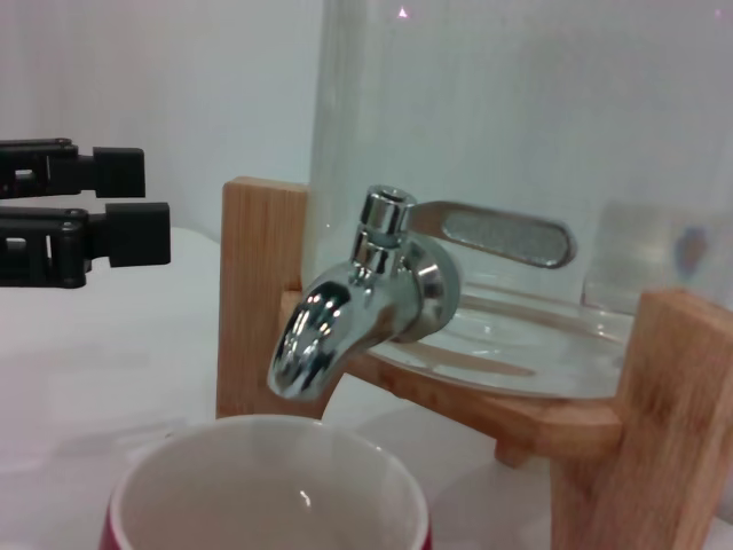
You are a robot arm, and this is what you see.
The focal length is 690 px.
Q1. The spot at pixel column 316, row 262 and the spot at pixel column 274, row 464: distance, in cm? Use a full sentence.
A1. The Euclidean distance from the spot at pixel column 316, row 262 to the spot at pixel column 274, row 464 measures 7.2 centimeters.

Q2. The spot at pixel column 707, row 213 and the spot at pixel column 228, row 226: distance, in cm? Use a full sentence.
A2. The Euclidean distance from the spot at pixel column 707, row 213 to the spot at pixel column 228, row 226 measures 17.5 centimeters.

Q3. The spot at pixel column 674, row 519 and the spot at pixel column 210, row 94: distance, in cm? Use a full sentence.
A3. The Euclidean distance from the spot at pixel column 674, row 519 to the spot at pixel column 210, row 94 measures 56.6 centimeters.

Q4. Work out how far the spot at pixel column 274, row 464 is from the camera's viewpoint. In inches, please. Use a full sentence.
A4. The estimated depth of the spot at pixel column 274, row 464 from the camera is 8.5 inches.

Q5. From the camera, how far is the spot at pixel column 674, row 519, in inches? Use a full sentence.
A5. The spot at pixel column 674, row 519 lies at roughly 7.9 inches from the camera.

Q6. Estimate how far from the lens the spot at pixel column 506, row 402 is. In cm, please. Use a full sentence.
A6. Looking through the camera, the spot at pixel column 506, row 402 is about 21.6 centimeters away.

